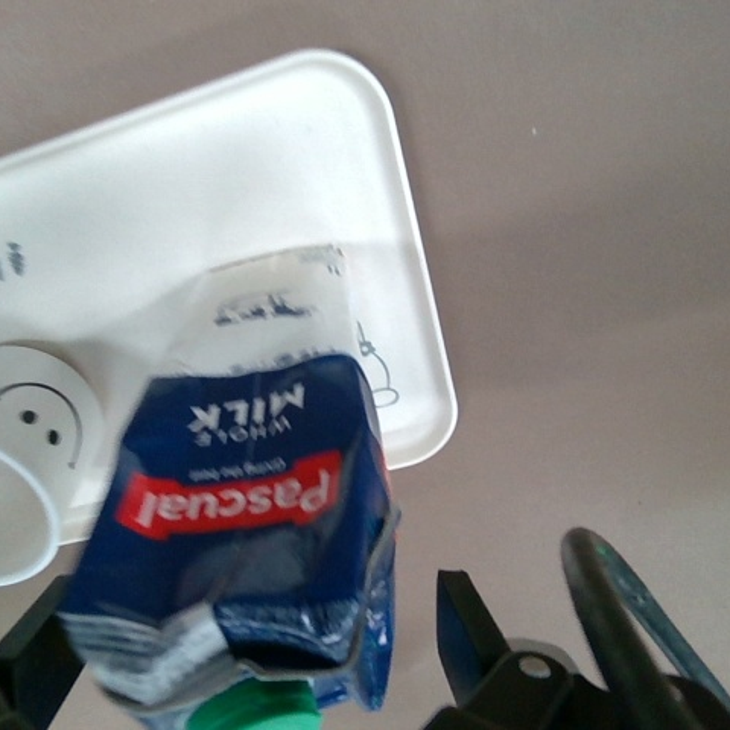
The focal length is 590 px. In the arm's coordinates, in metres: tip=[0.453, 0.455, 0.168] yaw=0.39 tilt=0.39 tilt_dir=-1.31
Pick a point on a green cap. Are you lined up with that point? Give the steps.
Green cap: pixel (253, 706)
Going straight down, the gripper lands at: (293, 325)
Gap right in the picture ≈ 0.002 m
Gap up in the picture ≈ 0.011 m (as if seen from straight overhead; perspective puts the point's pixel below the landing spot)
Picture right, in the arm's axes = (cos(yaw), sin(yaw)) = (cos(0.39), sin(0.39)) = (0.925, 0.380)
Picture up, in the arm's axes = (-sin(yaw), cos(yaw)) = (-0.380, 0.925)
Move = gap right · picture right + gap up · picture up = 0.002 · (0.925, 0.380) + 0.011 · (-0.380, 0.925) = (-0.002, 0.011) m
Goal = tip + move = (0.453, 0.455) + (-0.002, 0.011) = (0.451, 0.466) m
Length of the move = √((-0.002)² + 0.011²) = 0.011 m
Lined up (within 0.02 m)? 0.011 < 0.02, so yes
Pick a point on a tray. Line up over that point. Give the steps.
Tray: pixel (60, 247)
Going straight down, the gripper lands at: (293, 325)
Gap right in the picture ≈ -0.115 m
Gap up in the picture ≈ 0.044 m
Picture right, in the arm's axes = (cos(yaw), sin(yaw)) = (cos(0.39), sin(0.39)) = (0.925, 0.380)
Picture up, in the arm's axes = (-sin(yaw), cos(yaw)) = (-0.380, 0.925)
Move = gap right · picture right + gap up · picture up = -0.115 · (0.925, 0.380) + 0.044 · (-0.380, 0.925) = (-0.123, -0.003) m
Goal = tip + move = (0.453, 0.455) + (-0.123, -0.003) = (0.330, 0.452) m
Length of the move = √((-0.123)² + (-0.003)²) = 0.123 m
Lined up to begin with (within 0.02 m)? 0.123 ≥ 0.02, so no
